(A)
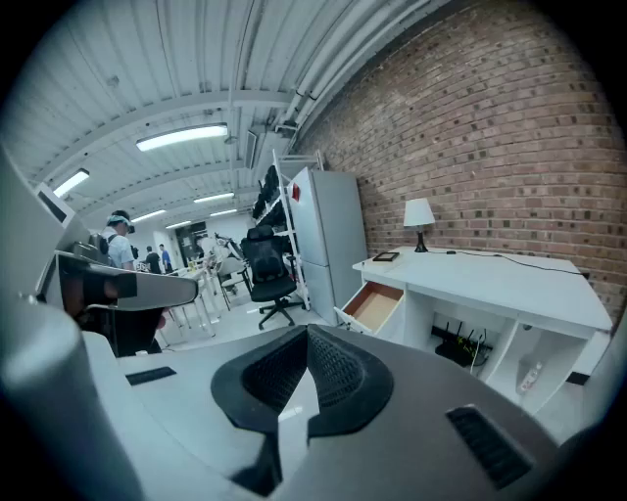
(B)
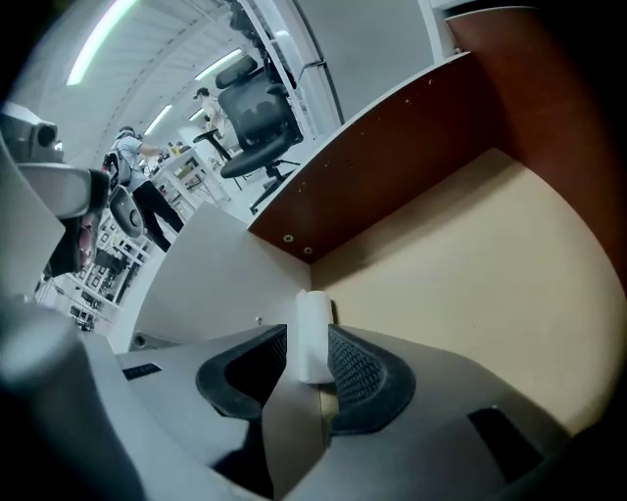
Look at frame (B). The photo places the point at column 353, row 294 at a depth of fourteen centimetres.
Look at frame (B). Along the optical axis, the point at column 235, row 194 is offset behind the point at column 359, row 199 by one hundred sixty-eight centimetres.
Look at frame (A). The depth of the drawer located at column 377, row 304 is eighty-eight centimetres.
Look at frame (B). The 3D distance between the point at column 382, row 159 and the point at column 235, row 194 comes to two hundred thirteen centimetres.
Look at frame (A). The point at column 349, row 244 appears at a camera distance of one hundred thirty-nine centimetres.
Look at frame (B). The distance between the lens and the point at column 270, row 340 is eight centimetres.
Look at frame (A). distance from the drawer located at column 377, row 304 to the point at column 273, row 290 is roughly one hundred eight centimetres
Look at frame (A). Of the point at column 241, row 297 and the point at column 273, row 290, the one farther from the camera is the point at column 241, row 297.
